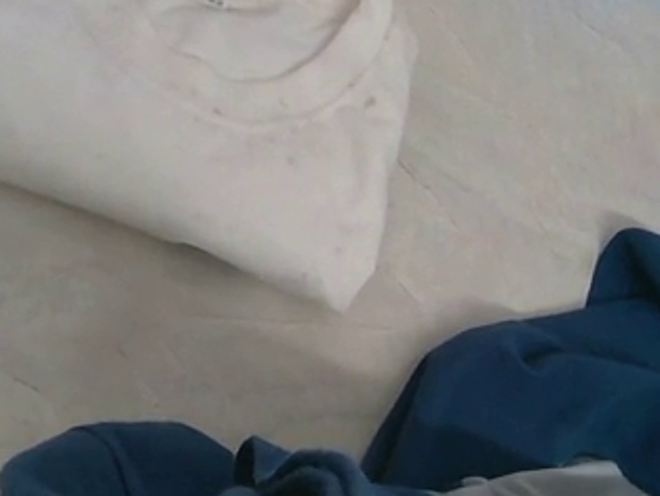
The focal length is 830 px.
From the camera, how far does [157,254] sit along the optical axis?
0.379 m

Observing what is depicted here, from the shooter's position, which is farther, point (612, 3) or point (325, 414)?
point (612, 3)

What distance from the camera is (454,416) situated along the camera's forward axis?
38.4cm

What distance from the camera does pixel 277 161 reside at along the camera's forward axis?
38.2 cm

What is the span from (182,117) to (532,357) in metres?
0.207

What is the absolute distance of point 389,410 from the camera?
397mm

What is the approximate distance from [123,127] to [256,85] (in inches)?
2.79

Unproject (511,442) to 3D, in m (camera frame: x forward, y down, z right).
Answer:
(0.390, 0.090, 0.083)

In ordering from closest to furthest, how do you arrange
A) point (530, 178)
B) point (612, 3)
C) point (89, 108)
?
point (89, 108) → point (530, 178) → point (612, 3)

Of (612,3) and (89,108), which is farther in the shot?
(612,3)

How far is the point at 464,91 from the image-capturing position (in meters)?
0.498

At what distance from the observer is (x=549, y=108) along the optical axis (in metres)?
0.521

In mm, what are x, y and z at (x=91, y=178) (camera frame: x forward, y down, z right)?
(349, -30, -102)

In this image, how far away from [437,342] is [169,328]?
0.454 feet

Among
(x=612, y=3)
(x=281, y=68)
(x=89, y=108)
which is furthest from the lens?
(x=612, y=3)

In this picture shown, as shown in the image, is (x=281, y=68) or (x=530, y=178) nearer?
(x=281, y=68)

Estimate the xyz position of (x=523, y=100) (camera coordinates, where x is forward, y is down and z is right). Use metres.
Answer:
(0.515, -0.087, 0.114)

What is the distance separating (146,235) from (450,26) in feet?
0.787

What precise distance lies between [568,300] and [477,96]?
12.9 centimetres

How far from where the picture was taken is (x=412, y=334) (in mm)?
420

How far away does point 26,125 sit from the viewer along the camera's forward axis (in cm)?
34.2

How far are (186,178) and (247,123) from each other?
4.3 cm

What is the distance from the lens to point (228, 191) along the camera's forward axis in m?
0.366
